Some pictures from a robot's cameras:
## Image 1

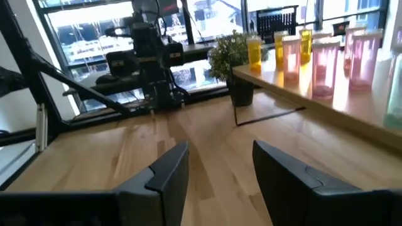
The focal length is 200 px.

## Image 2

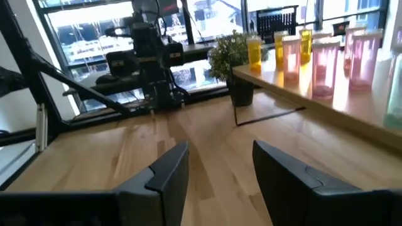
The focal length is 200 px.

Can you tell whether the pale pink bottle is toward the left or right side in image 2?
right

